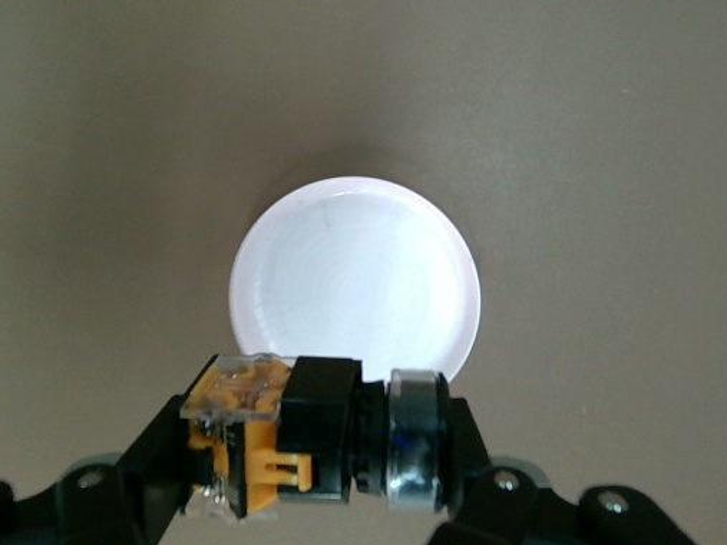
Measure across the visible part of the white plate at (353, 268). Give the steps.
Real span ≈ 18.1 cm
Edges: (239, 250), (479, 302)
Span in the image = √((479 − 239)² + (302 − 250)²) = 246 px
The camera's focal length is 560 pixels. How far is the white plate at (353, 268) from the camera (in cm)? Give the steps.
Distance from the camera = focal length × real span / span in the image = 560 × 18.1 / 246 = 41.2 cm
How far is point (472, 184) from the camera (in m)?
0.407
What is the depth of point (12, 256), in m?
0.445
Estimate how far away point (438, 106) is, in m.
0.403
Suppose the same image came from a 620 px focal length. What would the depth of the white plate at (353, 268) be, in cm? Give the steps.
Distance from the camera = focal length × real span / span in the image = 620 × 18.1 / 246 = 45.6 cm
